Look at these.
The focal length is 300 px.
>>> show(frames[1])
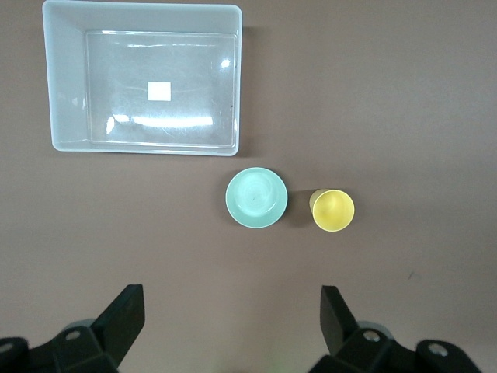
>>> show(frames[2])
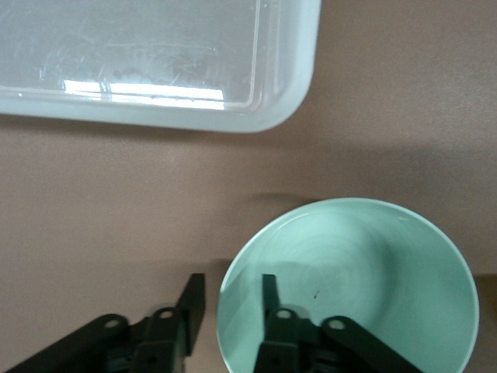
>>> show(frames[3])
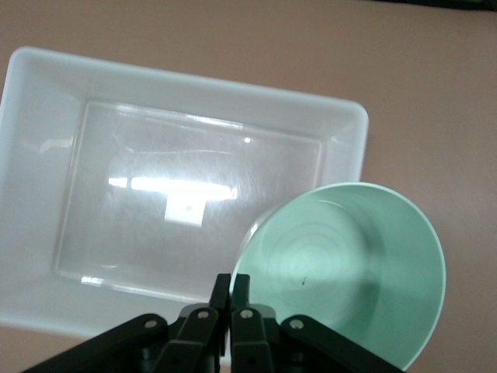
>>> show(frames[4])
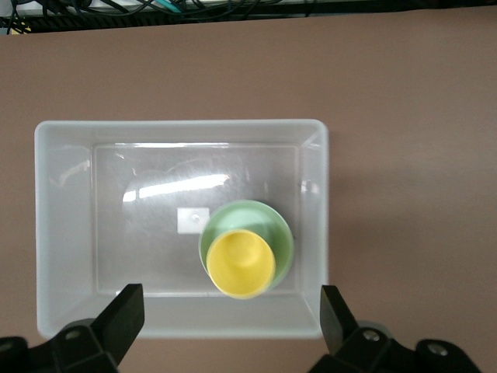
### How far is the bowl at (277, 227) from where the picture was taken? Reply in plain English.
Around 38.0 cm.

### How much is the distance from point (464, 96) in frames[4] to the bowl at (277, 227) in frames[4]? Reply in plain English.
The distance is about 33.0 cm.

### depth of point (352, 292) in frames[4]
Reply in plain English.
That's 43.2 cm.

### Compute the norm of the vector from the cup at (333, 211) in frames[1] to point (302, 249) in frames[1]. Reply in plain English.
Roughly 11.7 cm in a straight line.

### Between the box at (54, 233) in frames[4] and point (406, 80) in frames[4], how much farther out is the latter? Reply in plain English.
Depth difference is 8.0 cm.

